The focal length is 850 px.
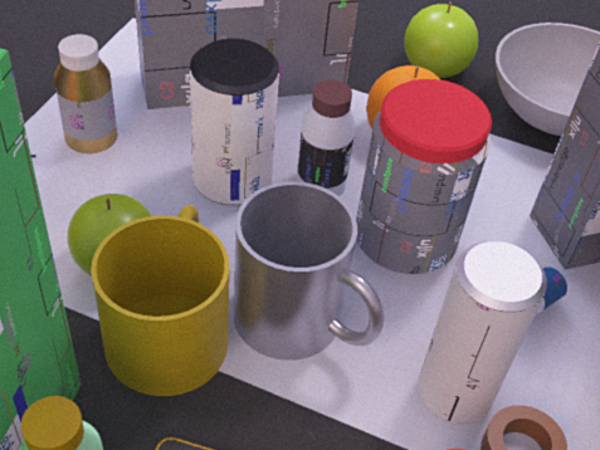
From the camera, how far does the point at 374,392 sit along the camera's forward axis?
0.588m

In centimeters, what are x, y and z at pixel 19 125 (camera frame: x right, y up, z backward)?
(-13.2, 4.7, -40.1)

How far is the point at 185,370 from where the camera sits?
1.828 ft

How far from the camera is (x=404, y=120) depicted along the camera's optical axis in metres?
0.583

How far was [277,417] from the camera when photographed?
0.570 m

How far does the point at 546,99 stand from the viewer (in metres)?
0.820

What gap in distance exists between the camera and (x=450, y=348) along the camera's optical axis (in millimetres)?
524

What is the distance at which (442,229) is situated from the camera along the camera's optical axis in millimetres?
623

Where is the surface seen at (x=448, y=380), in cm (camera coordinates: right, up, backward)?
(9.5, -9.9, -54.3)

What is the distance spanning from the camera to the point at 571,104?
81.7 centimetres

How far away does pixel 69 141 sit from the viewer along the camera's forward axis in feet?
2.377

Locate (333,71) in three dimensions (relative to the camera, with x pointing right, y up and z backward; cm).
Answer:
(3.1, 14.2, -79.0)
